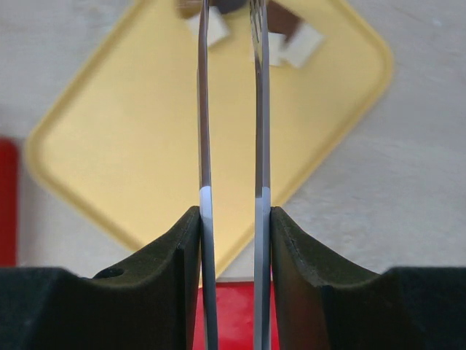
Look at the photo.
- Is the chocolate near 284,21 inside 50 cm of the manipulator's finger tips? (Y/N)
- Y
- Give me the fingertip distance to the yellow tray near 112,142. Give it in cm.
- 19.8 cm
